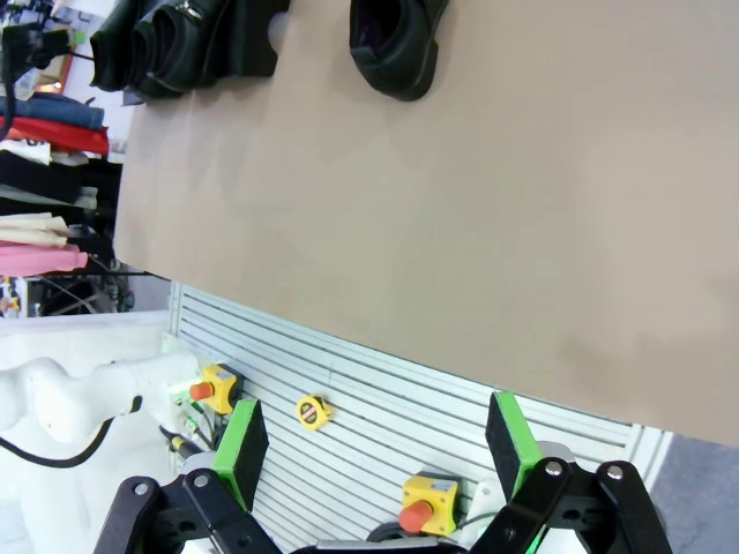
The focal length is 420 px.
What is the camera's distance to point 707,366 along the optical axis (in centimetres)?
28.9

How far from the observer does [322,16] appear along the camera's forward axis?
516 millimetres

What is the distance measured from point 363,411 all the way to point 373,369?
0.251 ft

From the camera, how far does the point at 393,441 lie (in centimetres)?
63.4

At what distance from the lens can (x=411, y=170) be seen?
0.453 metres

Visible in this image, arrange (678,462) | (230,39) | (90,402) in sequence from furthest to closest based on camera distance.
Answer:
(678,462)
(90,402)
(230,39)

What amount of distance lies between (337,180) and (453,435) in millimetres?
392

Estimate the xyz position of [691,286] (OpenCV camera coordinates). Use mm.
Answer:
(291, 1, 299)

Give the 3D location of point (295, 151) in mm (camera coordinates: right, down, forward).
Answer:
(-102, -183, 547)

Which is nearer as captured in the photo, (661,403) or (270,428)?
(661,403)

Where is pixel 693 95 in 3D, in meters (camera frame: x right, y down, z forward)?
(0.309, -0.181, 0.281)

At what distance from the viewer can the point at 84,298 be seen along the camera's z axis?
292.0cm

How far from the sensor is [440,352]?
0.441 metres

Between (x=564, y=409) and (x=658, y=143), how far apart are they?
13.51 inches

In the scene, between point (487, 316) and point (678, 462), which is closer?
point (487, 316)

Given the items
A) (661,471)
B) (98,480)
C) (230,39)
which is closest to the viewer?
(661,471)

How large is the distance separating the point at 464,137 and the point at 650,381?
0.309 meters

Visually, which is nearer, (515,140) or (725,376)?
(725,376)

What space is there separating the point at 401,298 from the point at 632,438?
1.152ft

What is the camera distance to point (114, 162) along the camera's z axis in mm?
1673

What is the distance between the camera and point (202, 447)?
880 millimetres

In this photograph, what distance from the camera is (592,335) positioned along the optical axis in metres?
0.353

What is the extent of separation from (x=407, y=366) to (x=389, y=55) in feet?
1.407
